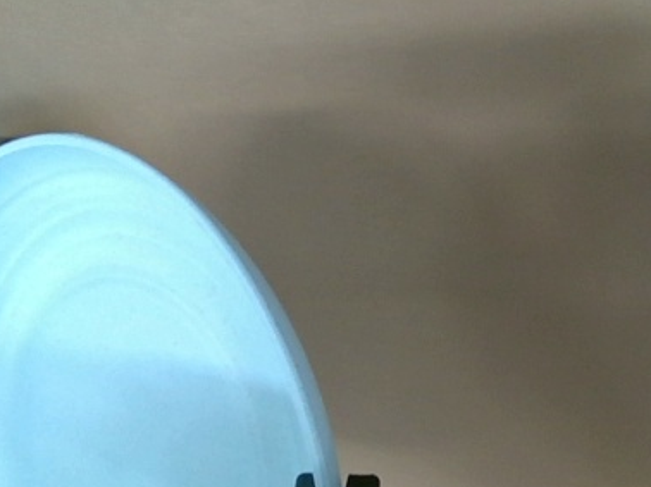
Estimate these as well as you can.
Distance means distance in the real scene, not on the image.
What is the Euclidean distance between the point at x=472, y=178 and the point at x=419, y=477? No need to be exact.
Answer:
Around 195mm.
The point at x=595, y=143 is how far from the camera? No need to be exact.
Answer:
Around 292mm.
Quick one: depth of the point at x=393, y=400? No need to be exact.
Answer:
Around 399mm.
